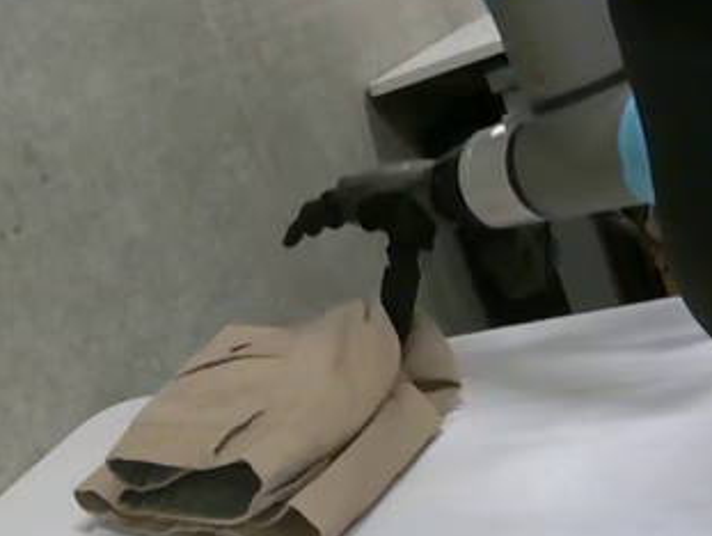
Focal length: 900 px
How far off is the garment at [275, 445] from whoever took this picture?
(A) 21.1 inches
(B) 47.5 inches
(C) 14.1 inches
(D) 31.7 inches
A
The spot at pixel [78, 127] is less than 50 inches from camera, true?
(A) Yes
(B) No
A
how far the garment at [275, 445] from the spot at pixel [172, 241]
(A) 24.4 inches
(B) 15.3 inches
A
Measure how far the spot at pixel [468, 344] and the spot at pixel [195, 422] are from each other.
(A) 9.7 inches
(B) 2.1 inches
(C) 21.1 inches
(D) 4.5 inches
A
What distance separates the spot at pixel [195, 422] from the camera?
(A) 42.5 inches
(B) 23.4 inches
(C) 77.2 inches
B
